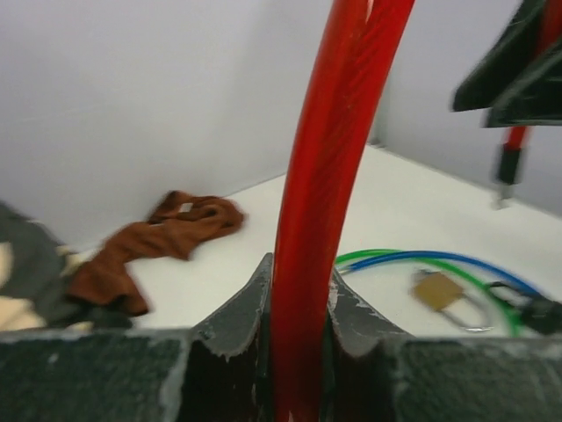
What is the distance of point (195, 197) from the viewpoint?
80.1 centimetres

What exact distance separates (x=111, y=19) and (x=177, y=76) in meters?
0.135

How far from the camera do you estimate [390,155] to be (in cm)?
98.4

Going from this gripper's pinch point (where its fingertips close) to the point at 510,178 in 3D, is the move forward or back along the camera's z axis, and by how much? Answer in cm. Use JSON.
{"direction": "forward", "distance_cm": 8.6}

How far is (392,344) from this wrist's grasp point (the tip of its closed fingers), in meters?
0.114

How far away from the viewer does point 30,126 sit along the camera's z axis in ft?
1.975

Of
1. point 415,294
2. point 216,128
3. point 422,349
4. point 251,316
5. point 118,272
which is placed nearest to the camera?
point 422,349

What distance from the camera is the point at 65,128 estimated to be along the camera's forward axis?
2.073ft

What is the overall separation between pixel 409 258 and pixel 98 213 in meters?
0.567

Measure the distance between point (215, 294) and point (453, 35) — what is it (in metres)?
0.750

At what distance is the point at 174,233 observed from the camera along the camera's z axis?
66.4 cm

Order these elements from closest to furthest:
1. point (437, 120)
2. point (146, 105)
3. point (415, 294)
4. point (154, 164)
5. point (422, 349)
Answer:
point (422, 349)
point (415, 294)
point (146, 105)
point (154, 164)
point (437, 120)

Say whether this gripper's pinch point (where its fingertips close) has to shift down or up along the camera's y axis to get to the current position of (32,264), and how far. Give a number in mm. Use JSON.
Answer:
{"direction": "down", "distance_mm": 47}

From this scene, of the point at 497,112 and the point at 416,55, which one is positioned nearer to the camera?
the point at 497,112

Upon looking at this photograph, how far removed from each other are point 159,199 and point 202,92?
0.229m

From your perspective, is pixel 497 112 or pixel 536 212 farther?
pixel 536 212

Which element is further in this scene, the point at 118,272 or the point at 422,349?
the point at 118,272

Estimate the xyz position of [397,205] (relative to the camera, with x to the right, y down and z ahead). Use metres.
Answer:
(0.241, -0.012, 0.770)

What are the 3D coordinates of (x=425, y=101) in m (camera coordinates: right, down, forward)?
(0.368, -0.278, 0.942)

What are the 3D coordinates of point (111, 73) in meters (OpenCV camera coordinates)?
(-0.279, -0.226, 0.639)

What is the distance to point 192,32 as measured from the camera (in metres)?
0.690

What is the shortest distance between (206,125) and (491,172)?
2.145 feet

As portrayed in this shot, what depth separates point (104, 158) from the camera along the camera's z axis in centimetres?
68.9

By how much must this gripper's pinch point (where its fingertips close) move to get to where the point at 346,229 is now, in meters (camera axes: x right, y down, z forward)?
(0.117, 0.016, 0.560)

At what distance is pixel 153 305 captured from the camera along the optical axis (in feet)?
1.887

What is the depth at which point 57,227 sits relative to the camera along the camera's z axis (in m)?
0.687

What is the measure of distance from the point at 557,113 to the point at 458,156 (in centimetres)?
78.0
